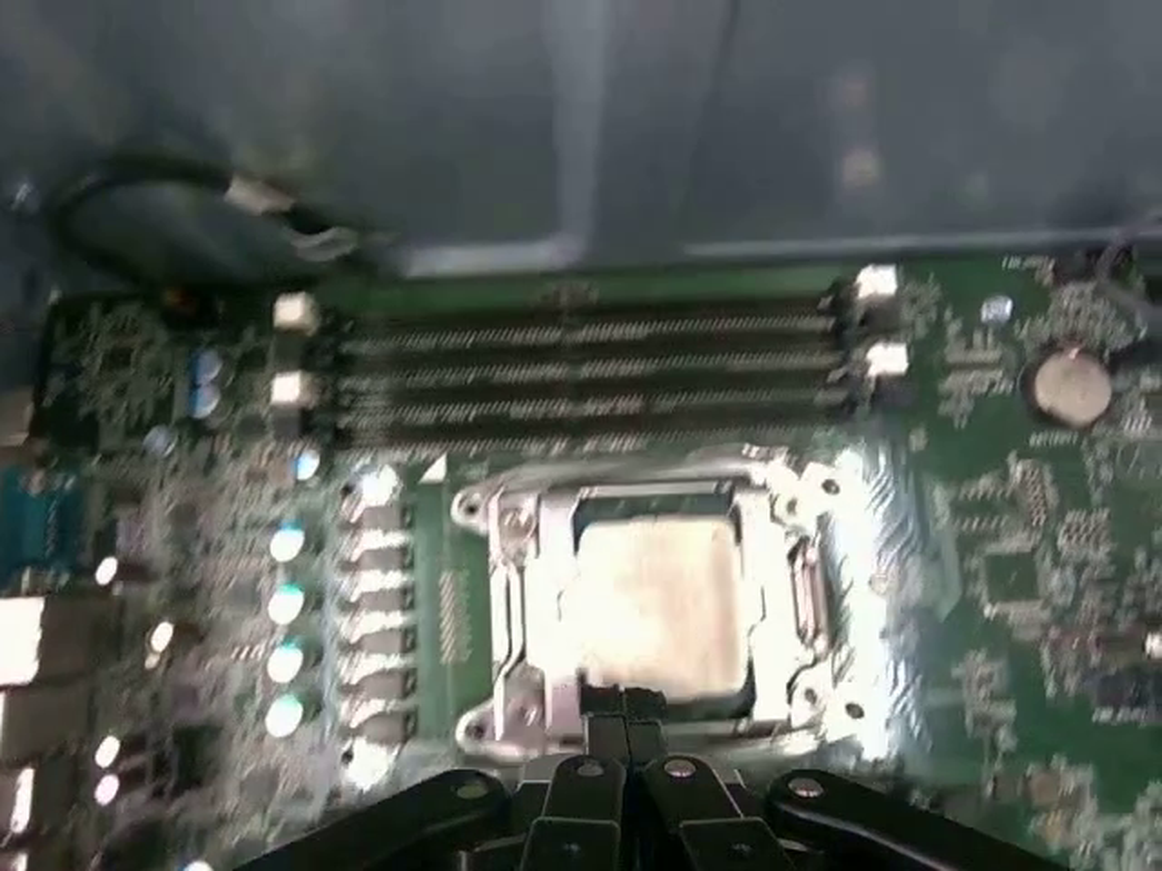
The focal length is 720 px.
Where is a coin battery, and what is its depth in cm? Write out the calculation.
Pixel: (1057, 381)
Edge pixels: (1039, 368), (1107, 406)
Size in pixels = √((1107 - 1039)² + (406 - 368)²) = 78 px
Real size ≈ 2.0 cm
Distance from the camera = focal length · real size / size in pixels = 720 · 2.0 / 78 = 18.5 cm
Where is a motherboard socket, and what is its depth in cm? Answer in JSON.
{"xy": [500, 547], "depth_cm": 18.6}
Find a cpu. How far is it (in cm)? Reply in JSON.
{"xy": [658, 601], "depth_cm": 17.9}
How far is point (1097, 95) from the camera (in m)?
0.139
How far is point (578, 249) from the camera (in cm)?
19.4
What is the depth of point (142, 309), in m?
0.201
